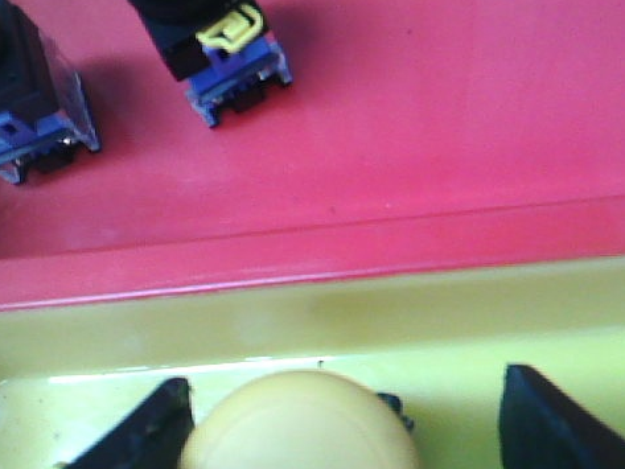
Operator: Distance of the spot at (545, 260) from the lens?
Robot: 14.7 centimeters
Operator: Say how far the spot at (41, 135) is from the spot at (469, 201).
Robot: 12.6 centimeters
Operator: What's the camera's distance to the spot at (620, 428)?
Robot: 16.2 centimeters
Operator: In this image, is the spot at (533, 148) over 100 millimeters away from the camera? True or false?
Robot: True
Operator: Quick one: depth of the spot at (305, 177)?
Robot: 19.9 centimeters
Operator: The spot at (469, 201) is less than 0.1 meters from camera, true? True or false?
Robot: False
